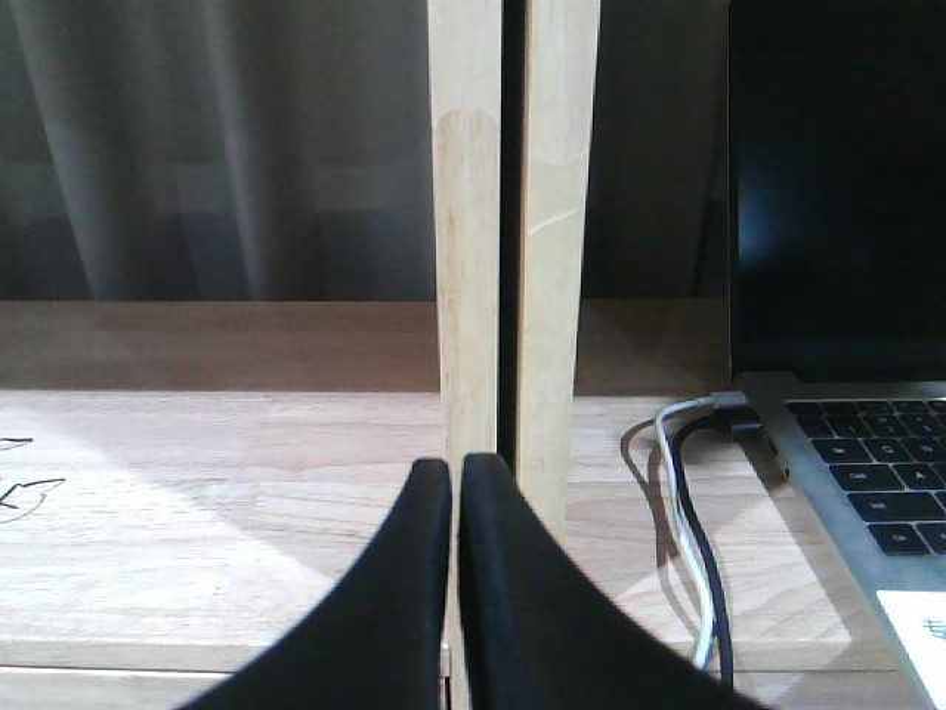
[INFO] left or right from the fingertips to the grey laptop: Right.
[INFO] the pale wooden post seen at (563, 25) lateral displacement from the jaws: Right by 28 millimeters.
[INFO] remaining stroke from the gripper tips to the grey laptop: 321 millimeters.
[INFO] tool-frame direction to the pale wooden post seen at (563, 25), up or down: Up.
